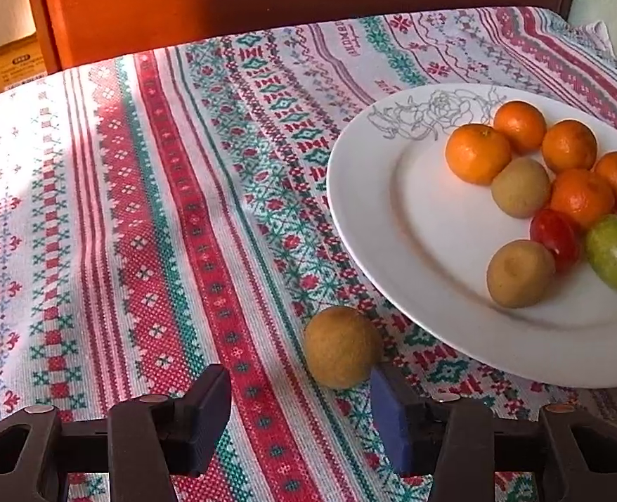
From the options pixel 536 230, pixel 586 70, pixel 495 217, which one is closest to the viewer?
pixel 536 230

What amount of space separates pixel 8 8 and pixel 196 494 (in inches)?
17.12

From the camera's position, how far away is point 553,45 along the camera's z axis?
382 millimetres

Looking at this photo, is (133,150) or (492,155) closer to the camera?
(492,155)

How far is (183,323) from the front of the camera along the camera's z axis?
0.201m

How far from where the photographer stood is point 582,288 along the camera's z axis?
20.7 cm

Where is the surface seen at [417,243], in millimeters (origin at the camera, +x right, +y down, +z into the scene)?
(47, -3, 221)

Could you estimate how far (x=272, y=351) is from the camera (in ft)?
0.630

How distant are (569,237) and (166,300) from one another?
17.3cm

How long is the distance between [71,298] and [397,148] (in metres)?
0.171

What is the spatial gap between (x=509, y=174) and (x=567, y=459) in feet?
0.584

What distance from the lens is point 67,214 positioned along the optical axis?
23.9 centimetres

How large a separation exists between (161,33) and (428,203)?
222mm

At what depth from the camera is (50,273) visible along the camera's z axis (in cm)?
21.2

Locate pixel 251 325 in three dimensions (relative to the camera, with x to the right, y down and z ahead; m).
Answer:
(-0.022, 0.029, 0.199)

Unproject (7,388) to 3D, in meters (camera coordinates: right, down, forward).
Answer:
(-0.113, 0.052, 0.169)

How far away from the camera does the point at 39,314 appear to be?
192mm

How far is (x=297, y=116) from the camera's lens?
0.284 metres

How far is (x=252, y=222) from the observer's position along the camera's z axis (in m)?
0.235

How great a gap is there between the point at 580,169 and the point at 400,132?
98mm

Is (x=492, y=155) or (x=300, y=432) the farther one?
(x=492, y=155)

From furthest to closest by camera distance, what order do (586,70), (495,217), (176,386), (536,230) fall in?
(586,70) > (495,217) > (536,230) > (176,386)
